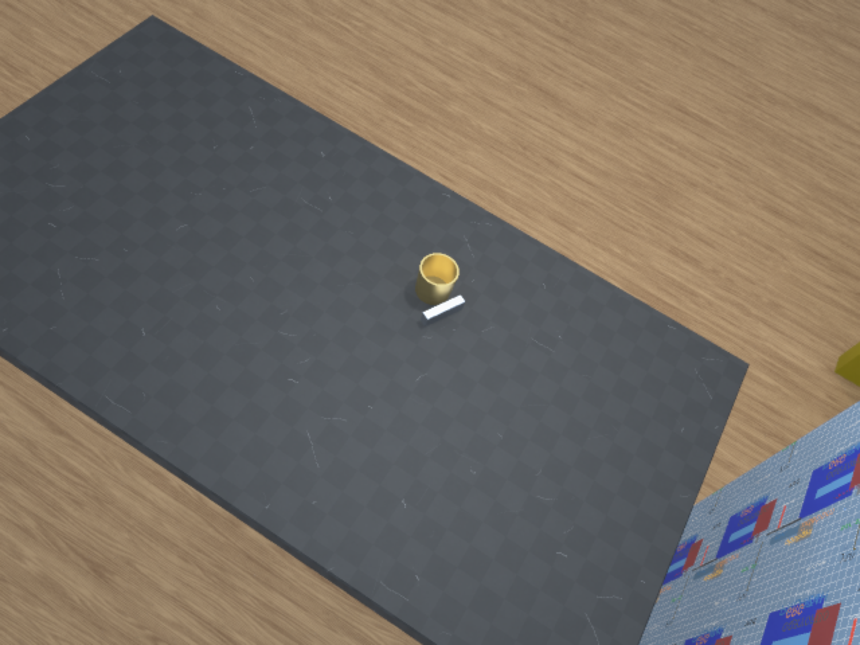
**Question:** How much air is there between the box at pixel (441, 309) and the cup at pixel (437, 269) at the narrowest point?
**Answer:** 0.3 in.

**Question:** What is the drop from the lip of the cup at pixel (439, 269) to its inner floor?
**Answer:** 1.7 in.

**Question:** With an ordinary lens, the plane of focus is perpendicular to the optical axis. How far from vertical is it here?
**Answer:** 58 deg.

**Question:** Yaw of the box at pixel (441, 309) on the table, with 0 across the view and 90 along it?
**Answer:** 33 deg.

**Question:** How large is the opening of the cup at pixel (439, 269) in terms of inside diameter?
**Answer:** 1.7 in.

